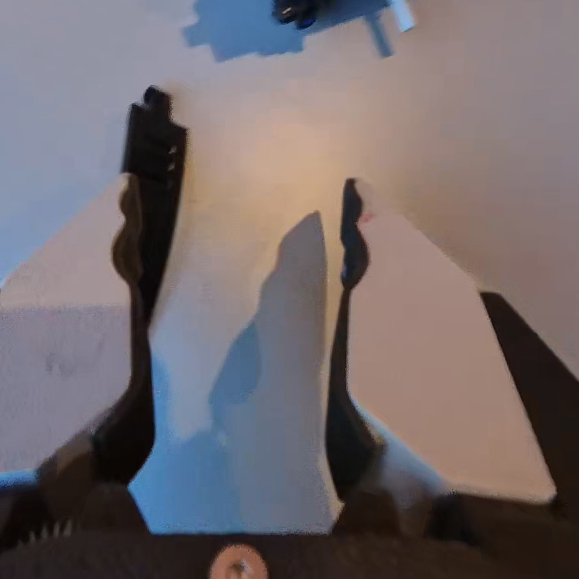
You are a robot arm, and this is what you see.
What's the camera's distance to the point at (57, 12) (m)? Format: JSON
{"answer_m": 0.16}
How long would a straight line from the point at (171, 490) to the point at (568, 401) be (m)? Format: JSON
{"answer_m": 0.13}
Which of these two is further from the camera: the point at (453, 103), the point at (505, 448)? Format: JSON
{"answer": "point at (453, 103)"}
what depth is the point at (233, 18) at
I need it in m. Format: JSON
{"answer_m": 0.17}
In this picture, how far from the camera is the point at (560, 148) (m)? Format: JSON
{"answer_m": 0.19}
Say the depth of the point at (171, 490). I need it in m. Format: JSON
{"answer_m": 0.18}
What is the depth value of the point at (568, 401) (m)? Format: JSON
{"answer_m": 0.08}
